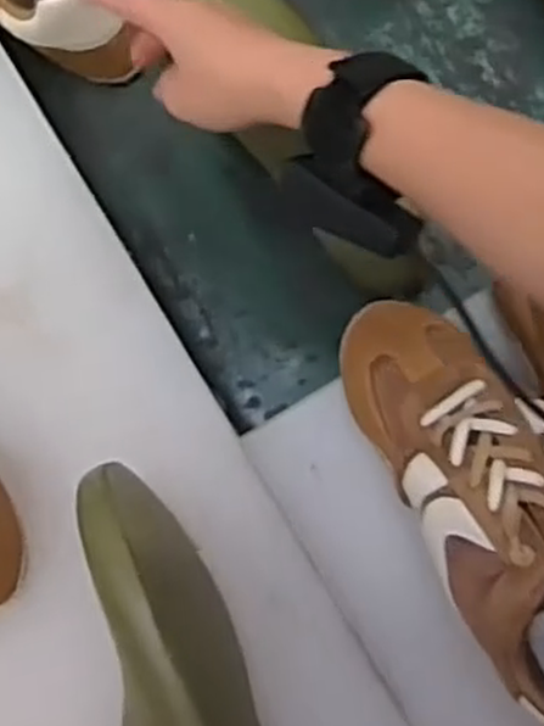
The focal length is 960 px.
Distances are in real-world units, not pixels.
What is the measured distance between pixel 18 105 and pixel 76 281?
5.02 inches

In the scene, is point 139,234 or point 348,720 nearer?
point 348,720

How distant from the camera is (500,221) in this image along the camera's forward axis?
0.37 m

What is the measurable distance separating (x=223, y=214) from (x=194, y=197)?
23 mm

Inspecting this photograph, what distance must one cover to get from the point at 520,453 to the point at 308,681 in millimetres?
162

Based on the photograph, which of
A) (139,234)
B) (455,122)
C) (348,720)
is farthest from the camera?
(139,234)

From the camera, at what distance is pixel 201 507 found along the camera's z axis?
532 mm

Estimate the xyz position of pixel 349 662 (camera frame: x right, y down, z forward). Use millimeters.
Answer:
(41, 154, 516)

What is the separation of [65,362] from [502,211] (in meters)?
0.28

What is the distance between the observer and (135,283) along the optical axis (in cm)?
56.8

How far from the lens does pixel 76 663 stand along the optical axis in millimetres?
523

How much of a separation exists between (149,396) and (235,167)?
0.17 m

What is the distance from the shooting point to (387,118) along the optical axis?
39.8cm

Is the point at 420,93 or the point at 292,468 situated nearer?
the point at 420,93

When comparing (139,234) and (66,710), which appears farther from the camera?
(139,234)

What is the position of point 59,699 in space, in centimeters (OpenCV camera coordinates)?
(-10.8, 17.0, 52.0)

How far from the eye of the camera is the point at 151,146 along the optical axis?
63.3 centimetres

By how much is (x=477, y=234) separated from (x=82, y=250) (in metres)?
0.28

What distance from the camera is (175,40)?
0.46 meters

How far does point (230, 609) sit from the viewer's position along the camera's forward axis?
52.3cm

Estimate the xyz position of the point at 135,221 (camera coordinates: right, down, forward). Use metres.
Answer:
(-0.088, -0.092, 0.621)

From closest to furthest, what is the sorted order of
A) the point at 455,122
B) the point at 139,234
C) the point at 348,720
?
the point at 455,122 → the point at 348,720 → the point at 139,234

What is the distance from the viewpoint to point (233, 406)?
602mm
